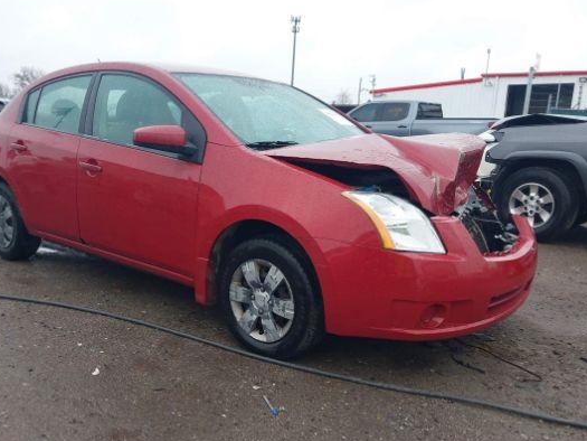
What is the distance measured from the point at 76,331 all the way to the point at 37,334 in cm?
22

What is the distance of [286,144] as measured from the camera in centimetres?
350

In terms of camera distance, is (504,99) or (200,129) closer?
(200,129)

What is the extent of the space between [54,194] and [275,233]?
199 cm

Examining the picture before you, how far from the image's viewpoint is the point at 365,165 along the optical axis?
293cm

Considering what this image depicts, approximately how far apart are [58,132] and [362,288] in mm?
2678

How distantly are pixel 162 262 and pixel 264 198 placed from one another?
94 cm

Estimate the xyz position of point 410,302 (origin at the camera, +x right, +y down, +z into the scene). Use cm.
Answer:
(56, 39, 276)

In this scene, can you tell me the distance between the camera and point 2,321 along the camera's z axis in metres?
3.53

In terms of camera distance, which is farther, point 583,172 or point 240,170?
point 583,172

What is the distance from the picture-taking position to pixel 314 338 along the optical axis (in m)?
3.02

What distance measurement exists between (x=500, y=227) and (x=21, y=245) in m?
3.76

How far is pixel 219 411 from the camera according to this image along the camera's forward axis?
264cm

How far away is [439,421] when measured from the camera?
8.64 ft

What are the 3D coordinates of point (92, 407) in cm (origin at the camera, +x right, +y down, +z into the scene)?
(-94, 87, 261)

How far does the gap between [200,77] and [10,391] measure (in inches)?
88.2

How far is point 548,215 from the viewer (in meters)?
6.41

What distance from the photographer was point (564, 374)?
316 cm

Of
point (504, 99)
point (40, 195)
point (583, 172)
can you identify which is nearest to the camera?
point (40, 195)

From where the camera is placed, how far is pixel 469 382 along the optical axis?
9.87 feet

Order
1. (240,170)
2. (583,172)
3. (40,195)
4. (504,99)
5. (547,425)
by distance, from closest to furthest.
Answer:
(547,425) < (240,170) < (40,195) < (583,172) < (504,99)

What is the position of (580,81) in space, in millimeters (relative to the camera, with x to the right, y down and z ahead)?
(12791, -6192, 26302)
